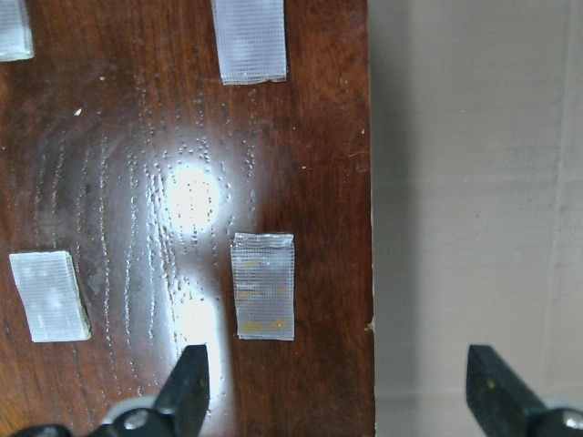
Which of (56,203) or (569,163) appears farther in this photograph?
(569,163)

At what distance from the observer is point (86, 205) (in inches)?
8.44

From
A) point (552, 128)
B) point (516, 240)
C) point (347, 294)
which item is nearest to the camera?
point (347, 294)

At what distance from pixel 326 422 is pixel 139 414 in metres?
0.168

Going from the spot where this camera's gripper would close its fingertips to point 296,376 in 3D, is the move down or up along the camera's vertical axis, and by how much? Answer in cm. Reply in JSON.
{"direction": "down", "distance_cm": 4.9}

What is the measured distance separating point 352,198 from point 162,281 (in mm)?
107

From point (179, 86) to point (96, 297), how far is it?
0.119 metres

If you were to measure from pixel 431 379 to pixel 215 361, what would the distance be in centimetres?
31.9

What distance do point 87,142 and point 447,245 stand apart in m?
0.341

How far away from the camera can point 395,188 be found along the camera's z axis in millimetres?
415

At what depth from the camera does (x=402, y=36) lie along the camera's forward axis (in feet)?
1.243

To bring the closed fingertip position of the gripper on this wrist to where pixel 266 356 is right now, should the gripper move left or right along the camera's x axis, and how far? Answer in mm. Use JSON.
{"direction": "left", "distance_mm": 29}

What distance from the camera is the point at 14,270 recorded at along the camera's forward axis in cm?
22.3

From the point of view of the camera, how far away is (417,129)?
0.401m

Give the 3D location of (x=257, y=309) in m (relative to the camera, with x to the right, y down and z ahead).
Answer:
(-0.022, 0.049, 0.224)

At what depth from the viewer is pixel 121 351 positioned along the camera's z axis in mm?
233

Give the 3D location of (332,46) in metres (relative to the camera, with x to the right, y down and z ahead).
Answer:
(0.015, -0.077, 0.193)

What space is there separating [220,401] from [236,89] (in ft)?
0.552

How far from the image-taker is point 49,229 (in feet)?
0.715

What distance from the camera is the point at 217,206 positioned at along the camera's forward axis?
21.2 cm

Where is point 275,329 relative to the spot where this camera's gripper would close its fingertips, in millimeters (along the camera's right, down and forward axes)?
(-24, 21, 67)

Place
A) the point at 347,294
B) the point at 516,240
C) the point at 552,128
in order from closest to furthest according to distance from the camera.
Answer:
the point at 347,294, the point at 552,128, the point at 516,240

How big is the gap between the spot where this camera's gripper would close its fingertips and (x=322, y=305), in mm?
64

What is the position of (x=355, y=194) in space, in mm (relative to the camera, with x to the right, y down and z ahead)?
(28, -11, 209)

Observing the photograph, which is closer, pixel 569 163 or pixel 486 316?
pixel 569 163

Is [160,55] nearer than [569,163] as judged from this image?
Yes

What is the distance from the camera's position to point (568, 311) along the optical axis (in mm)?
445
